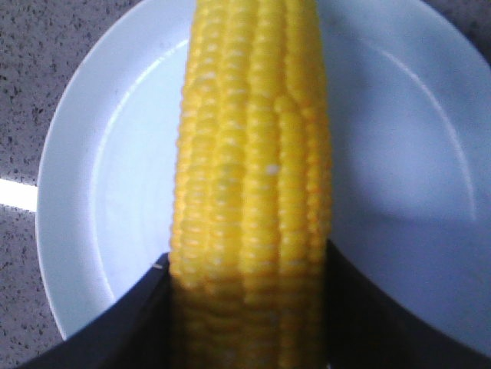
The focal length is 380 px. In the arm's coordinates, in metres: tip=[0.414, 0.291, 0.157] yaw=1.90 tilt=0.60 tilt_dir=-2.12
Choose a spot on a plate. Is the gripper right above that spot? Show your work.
Plate: pixel (410, 84)
Spot straight below the gripper: (252, 279)
Error right in the image ≈ 0.047 m
Error up in the image ≈ 0.063 m
Image right, in the arm's axes = (cos(yaw), sin(yaw)) = (cos(1.90), sin(1.90)) = (-0.323, 0.946)
Image up, in the arm's axes = (-sin(yaw), cos(yaw)) = (-0.946, -0.323)
Move = error right · image right + error up · image up = 0.047 · (-0.323, 0.946) + 0.063 · (-0.946, -0.323) = (-0.075, 0.024) m
Target = tip + move = (0.414, 0.291) + (-0.075, 0.024) = (0.339, 0.315) m
Length of the move = √((-0.075)² + 0.024²) = 0.079 m
Lined up (within 0.02 m)? 0.079 ≥ 0.02, so no
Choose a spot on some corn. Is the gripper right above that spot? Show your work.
Corn: pixel (251, 226)
Spot straight below the gripper: (252, 279)
Error right in the image ≈ 0.012 m
Error up in the image ≈ 0.017 m
Image right, in the arm's axes = (cos(yaw), sin(yaw)) = (cos(1.90), sin(1.90)) = (-0.323, 0.946)
Image up, in the arm's axes = (-sin(yaw), cos(yaw)) = (-0.946, -0.323)
Move = error right · image right + error up · image up = 0.012 · (-0.323, 0.946) + 0.017 · (-0.946, -0.323) = (-0.020, 0.006) m
Target = tip + move = (0.414, 0.291) + (-0.020, 0.006) = (0.394, 0.297) m
Length of the move = √((-0.020)² + 0.006²) = 0.021 m
Lined up (within 0.02 m)? 0.021 ≥ 0.02, so no
